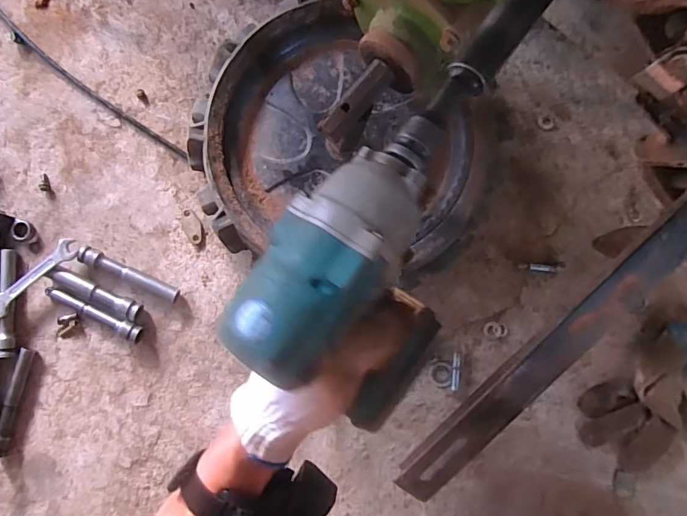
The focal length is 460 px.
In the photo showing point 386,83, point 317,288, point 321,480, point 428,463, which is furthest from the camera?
point 386,83

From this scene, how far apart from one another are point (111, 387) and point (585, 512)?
57.2cm

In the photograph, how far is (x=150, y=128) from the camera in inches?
21.58

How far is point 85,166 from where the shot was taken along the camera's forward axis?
53.8cm

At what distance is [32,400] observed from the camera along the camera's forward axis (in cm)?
51.5

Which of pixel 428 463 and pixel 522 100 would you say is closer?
pixel 428 463

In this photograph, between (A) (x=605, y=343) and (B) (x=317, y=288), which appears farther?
(A) (x=605, y=343)

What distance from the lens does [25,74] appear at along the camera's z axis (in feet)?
1.764

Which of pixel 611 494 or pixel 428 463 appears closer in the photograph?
pixel 428 463

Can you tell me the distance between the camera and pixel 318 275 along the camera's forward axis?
0.224 metres

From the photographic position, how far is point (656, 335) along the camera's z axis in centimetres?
58.0

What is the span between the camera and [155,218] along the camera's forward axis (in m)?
0.543

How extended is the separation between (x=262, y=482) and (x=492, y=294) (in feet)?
1.214

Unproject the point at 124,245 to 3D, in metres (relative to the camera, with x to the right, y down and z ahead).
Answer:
(-0.274, -0.016, 0.538)

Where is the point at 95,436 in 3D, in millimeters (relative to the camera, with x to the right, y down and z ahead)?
(-303, 218, 522)

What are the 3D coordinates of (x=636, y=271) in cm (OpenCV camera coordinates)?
(13.8, 0.7, 24.8)

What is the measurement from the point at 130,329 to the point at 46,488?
224 mm

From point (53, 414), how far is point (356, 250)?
50.4cm

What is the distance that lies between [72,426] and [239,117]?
0.423m

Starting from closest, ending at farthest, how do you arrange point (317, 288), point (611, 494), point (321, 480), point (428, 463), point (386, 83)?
point (317, 288)
point (428, 463)
point (321, 480)
point (386, 83)
point (611, 494)

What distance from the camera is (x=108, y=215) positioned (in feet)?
1.766

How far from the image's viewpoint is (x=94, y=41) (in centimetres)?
54.9

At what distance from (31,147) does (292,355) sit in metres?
0.515
